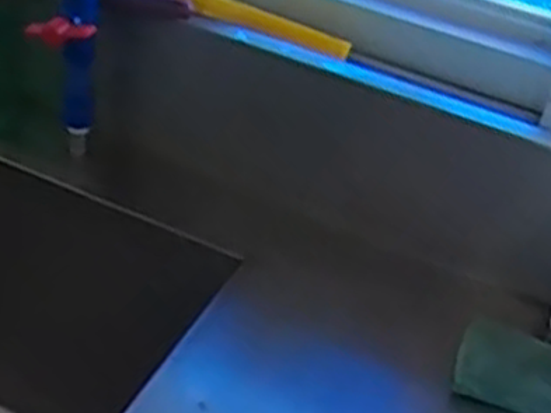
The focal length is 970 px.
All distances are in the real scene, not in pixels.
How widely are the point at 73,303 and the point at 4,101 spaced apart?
0.424 meters

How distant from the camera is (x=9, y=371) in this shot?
1339 millimetres

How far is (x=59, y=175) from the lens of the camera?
901mm

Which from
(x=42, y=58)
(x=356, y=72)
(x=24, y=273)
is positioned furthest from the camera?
(x=24, y=273)

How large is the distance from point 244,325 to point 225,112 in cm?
20.8

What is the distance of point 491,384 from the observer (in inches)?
29.07

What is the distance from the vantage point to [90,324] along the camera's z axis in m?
1.353

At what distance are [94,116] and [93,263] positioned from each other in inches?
17.77

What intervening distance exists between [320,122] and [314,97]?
25mm

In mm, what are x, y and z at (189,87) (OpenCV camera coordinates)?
(-76, -105, 857)

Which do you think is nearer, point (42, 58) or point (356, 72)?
point (356, 72)

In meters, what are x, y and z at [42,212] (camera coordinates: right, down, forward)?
(-0.290, 0.007, 1.195)

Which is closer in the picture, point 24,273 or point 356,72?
point 356,72

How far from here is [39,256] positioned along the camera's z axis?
4.109 feet

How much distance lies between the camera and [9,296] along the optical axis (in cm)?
127.6

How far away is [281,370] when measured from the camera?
734 mm

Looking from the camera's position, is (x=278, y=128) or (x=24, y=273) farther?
(x=24, y=273)

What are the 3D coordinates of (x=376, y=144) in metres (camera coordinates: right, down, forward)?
(0.088, -0.053, 0.857)

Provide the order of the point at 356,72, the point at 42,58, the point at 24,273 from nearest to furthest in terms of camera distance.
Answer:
the point at 356,72, the point at 42,58, the point at 24,273

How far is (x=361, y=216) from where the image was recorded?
88.5cm

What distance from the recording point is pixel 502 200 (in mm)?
835

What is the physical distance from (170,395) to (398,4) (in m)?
0.446

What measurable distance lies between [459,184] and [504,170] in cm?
4.0
